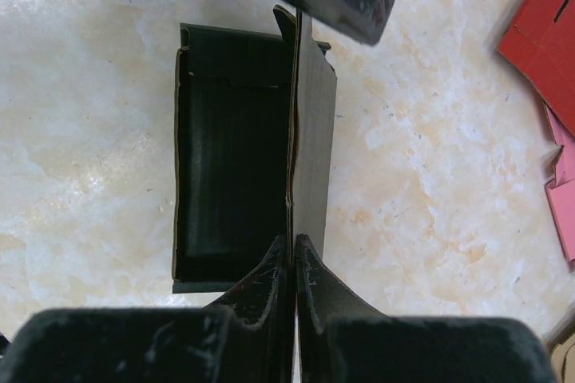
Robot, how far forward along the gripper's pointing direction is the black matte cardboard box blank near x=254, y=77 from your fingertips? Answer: 99 millimeters.
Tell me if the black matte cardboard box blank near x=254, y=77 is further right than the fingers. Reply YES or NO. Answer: NO.
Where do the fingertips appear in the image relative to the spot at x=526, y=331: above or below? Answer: Above.
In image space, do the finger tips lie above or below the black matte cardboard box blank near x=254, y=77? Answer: Below.
